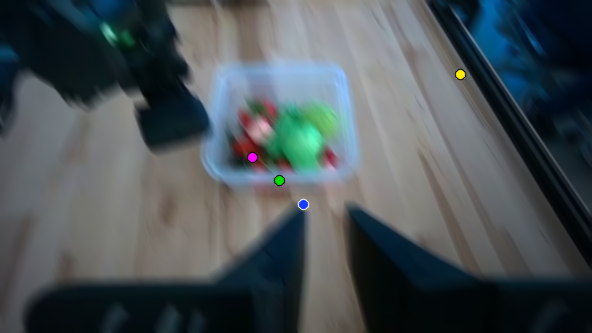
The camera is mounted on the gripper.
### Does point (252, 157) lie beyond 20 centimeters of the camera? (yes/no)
Yes

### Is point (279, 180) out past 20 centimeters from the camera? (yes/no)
Yes

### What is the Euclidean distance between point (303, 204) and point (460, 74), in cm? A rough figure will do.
As the crow flies, point (303, 204) to point (460, 74) is 35 centimeters.

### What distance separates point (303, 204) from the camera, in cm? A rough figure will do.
Judging by eye, point (303, 204) is 37 centimeters from the camera.

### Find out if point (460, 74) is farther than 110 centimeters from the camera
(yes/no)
No

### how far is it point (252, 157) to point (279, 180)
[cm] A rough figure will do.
The actual distance between point (252, 157) and point (279, 180) is close to 6 centimeters.

